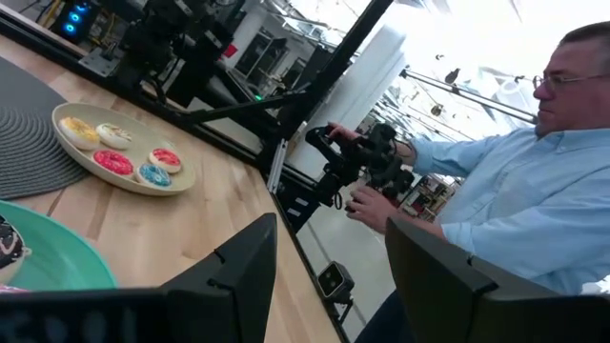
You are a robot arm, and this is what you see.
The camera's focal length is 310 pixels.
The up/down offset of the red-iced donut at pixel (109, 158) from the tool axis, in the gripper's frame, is 5.4 centimetres down.
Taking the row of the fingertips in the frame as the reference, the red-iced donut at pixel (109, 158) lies above it.
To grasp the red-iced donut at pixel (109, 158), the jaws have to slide left.
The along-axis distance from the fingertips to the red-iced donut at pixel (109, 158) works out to 26.2 centimetres.
